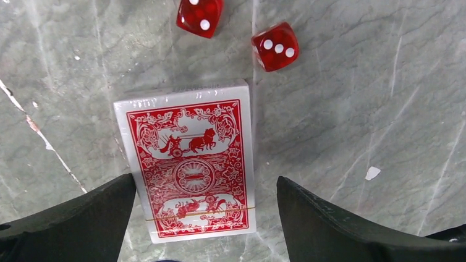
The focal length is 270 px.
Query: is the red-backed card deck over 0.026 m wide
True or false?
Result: true
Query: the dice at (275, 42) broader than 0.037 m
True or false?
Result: false
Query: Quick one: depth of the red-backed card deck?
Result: Close to 0.131 m.
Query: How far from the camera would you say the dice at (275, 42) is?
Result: 0.119 m, roughly.
